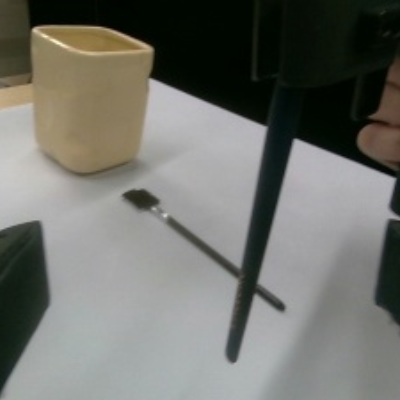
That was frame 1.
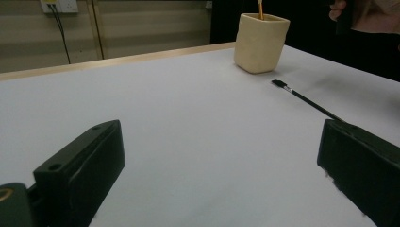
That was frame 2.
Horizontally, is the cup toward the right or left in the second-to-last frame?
Left
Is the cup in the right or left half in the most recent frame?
Right
